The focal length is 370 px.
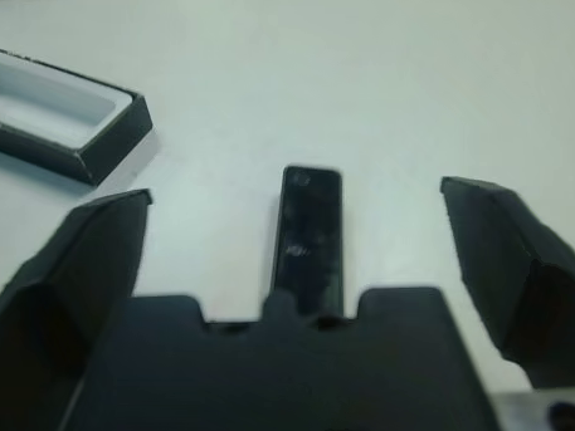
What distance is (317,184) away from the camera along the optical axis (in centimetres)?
16.4

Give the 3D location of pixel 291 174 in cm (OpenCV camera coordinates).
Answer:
(0.2, -1.9, 16.7)

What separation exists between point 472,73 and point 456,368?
10.20 inches

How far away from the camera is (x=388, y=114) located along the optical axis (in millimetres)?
224

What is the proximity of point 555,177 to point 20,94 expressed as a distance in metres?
0.298

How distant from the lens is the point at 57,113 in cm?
20.2

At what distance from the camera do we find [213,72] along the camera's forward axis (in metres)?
0.239

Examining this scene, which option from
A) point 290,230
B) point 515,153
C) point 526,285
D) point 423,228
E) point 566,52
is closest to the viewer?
point 526,285

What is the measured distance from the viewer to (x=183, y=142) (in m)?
0.200

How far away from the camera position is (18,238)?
16.1 cm

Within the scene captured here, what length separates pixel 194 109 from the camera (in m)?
0.217

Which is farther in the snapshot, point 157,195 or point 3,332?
point 157,195

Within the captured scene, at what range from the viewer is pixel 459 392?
1.90 inches

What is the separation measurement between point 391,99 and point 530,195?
9.6 cm

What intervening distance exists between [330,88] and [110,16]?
173 millimetres

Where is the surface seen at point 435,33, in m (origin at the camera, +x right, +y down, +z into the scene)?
(0.114, -0.141, 0.283)

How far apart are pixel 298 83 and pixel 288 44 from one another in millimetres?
45

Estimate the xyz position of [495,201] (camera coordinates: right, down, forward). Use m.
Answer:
(0.049, -0.003, 0.087)

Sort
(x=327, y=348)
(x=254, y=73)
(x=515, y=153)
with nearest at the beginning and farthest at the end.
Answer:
(x=327, y=348)
(x=515, y=153)
(x=254, y=73)

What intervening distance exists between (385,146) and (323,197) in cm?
7.0

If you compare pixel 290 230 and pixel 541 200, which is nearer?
pixel 290 230

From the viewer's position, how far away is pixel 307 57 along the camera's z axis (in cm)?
25.5

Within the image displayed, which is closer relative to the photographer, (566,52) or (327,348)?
(327,348)
